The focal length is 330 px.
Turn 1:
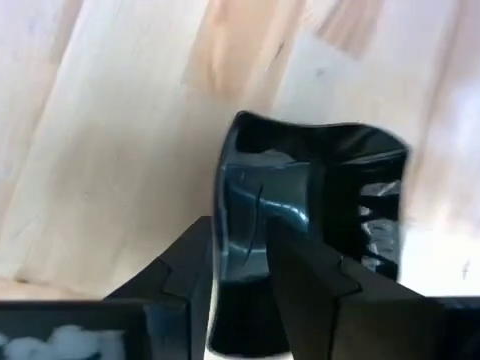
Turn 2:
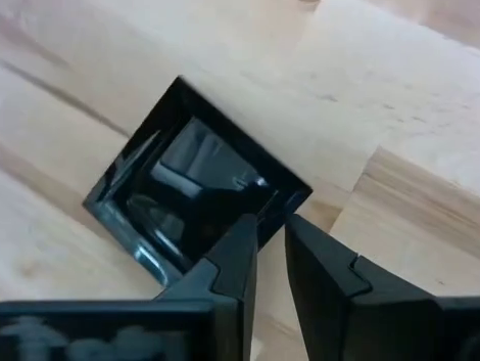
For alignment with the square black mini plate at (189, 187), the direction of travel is left.
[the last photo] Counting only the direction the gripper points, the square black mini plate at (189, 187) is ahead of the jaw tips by 2.8 cm.
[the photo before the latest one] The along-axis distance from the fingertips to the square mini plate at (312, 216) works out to 2.5 cm.
